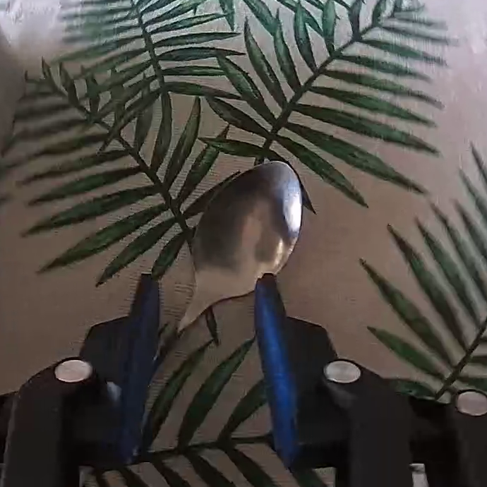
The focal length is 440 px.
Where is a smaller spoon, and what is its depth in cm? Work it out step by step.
Position in the image: (245, 233)
Endpoints: (195, 231), (280, 269)
Size in pixels = √((280 − 195)² + (269 − 231)²) = 93 px
Physical size ≈ 2.9 cm
Distance = focal length × physical size ÷ size in pixels = 440 × 2.9 ÷ 93 = 13.7 cm
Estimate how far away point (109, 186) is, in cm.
14.7
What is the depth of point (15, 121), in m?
0.160
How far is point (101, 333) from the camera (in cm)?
9.4
